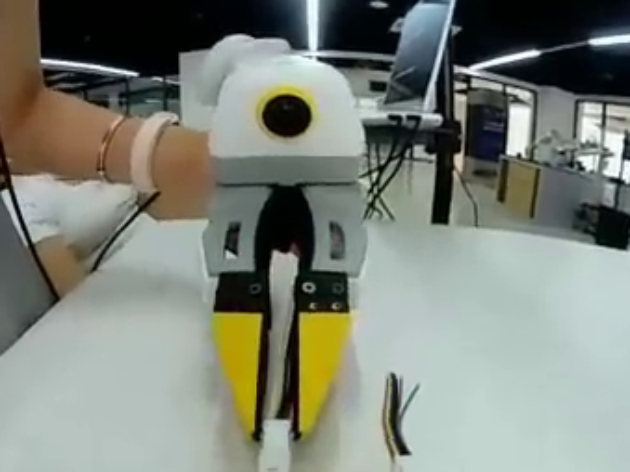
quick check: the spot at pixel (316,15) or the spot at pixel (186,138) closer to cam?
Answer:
The spot at pixel (186,138) is nearer the lens.
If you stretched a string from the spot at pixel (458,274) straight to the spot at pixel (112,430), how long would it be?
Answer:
It comes to 33.4 centimetres.
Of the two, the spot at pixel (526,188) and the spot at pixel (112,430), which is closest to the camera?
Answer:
That would be the spot at pixel (112,430).
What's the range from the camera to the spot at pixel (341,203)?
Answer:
Somewhere near 19.4 centimetres.
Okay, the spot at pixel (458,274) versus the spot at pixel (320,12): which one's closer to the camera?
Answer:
It's the spot at pixel (458,274).
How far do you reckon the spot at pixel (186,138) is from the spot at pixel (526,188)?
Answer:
Just about 499.4 centimetres.
